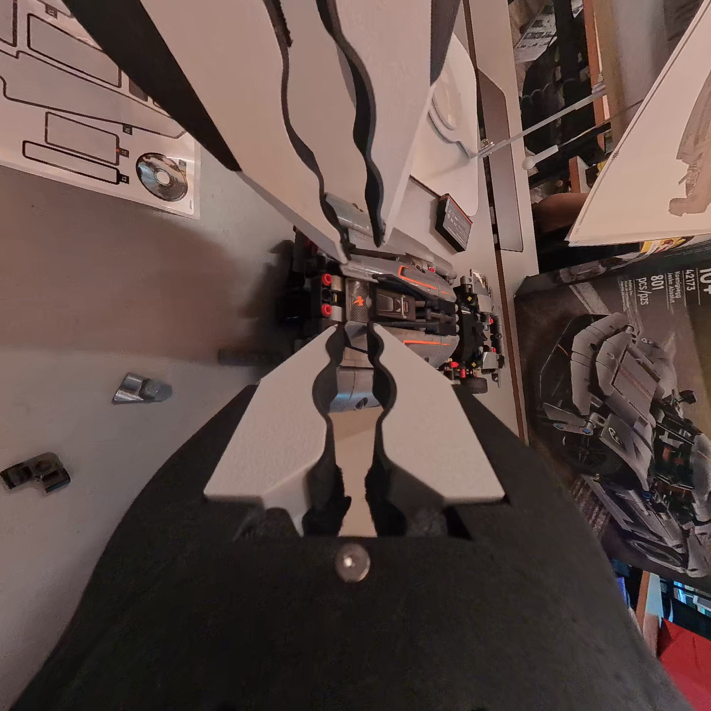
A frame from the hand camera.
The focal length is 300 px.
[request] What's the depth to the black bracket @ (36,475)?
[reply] About 12.1 cm.
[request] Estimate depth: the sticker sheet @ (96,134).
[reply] About 14.4 cm.
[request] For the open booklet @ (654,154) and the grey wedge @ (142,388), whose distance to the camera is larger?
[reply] The open booklet.
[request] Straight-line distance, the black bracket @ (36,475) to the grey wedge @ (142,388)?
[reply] About 4.8 cm.
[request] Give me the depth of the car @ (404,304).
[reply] About 18.2 cm.
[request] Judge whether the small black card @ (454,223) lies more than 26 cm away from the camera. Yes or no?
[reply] Yes.
